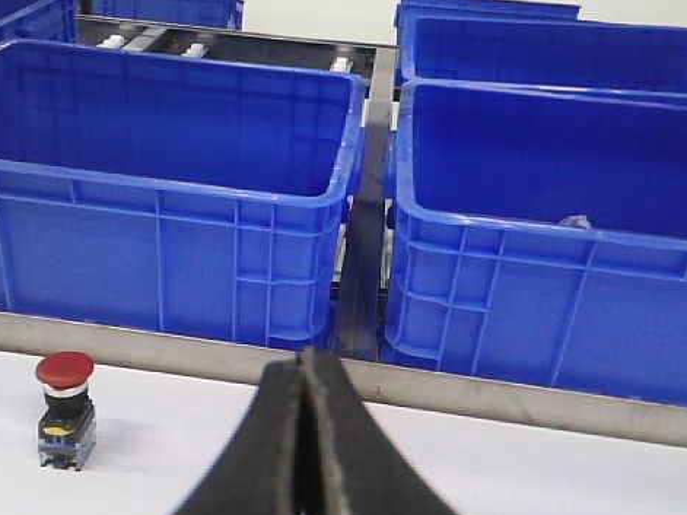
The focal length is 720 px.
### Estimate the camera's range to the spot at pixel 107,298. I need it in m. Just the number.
0.610

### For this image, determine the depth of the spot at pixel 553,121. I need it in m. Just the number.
0.798

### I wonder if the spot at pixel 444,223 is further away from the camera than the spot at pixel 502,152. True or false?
False.

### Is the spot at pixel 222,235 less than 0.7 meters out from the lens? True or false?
True.

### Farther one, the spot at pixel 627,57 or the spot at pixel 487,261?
spot at pixel 627,57

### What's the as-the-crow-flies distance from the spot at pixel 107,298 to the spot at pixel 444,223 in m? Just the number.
0.294

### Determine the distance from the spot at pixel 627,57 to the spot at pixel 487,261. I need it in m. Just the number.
0.659

